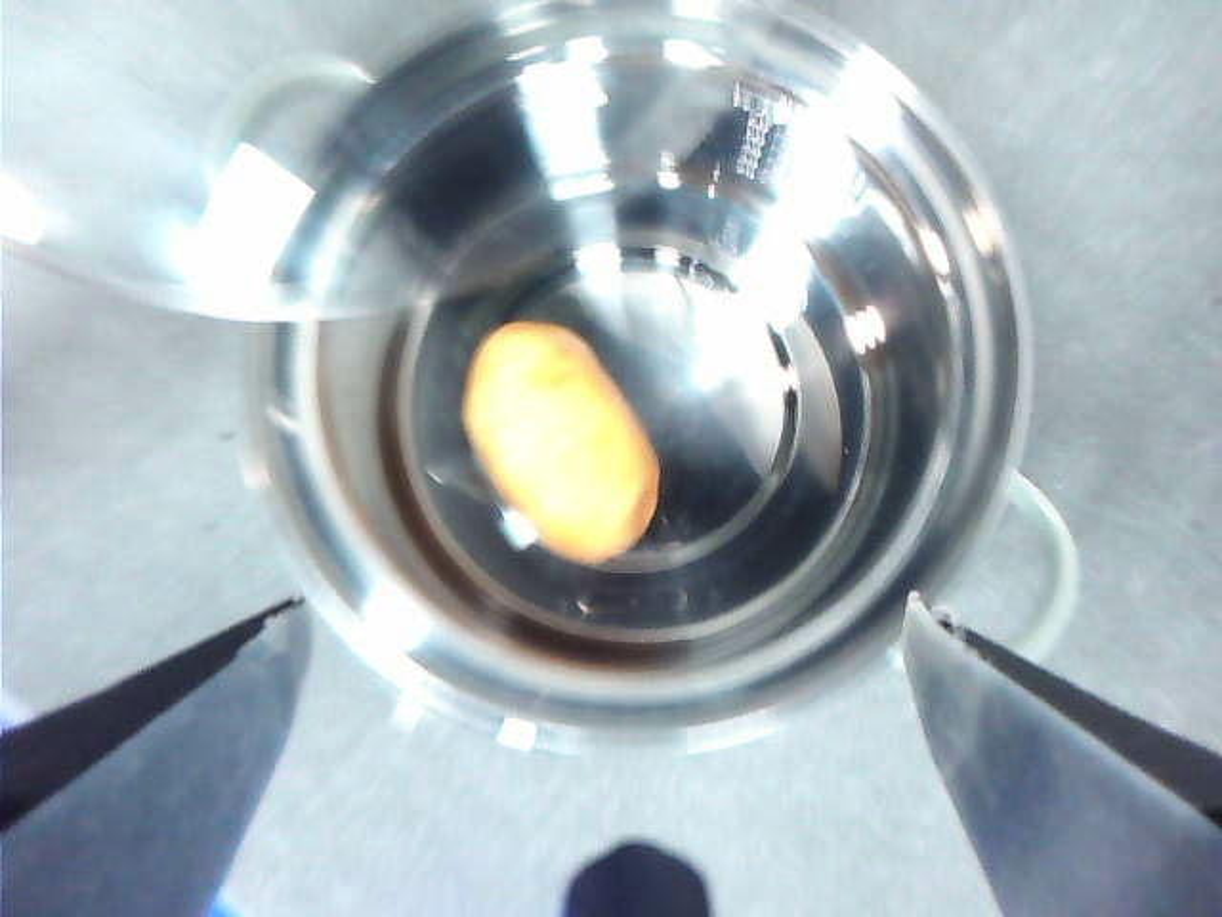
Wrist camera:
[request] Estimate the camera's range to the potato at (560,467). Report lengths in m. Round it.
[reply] about 0.28 m
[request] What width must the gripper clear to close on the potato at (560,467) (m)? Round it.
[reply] about 0.05 m
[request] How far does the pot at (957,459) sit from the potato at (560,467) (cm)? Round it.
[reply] about 12 cm
